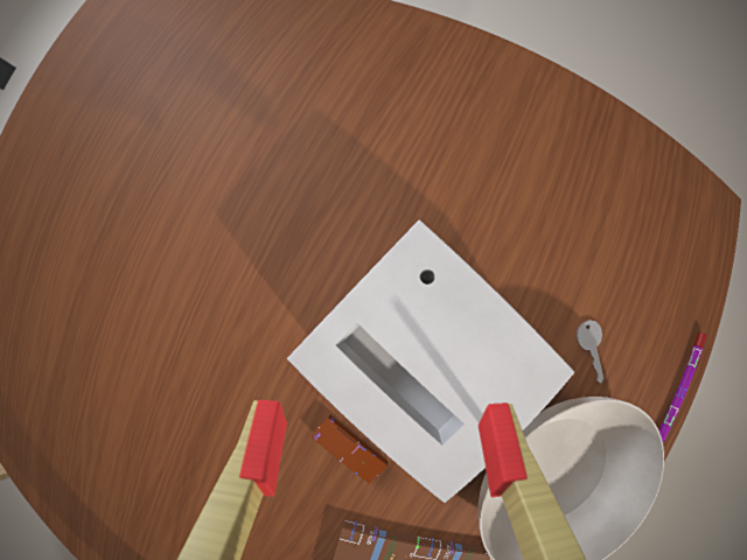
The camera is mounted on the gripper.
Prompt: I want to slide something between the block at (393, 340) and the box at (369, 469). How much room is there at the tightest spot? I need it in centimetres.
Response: 2.8

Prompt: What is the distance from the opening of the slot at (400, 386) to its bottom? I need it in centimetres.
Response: 2.9

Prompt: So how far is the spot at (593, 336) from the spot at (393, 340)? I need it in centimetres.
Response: 17.9

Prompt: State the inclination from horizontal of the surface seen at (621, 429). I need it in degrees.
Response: 50

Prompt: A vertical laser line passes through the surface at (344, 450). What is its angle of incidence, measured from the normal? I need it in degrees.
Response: 0

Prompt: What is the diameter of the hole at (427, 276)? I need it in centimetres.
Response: 0.9

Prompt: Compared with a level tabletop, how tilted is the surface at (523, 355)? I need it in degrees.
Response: 0

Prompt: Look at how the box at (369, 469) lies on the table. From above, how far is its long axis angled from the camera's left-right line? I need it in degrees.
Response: 40

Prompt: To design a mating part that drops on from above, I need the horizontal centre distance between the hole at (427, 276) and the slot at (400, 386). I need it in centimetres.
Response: 6.4

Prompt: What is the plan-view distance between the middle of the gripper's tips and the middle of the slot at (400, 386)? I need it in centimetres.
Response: 0.6

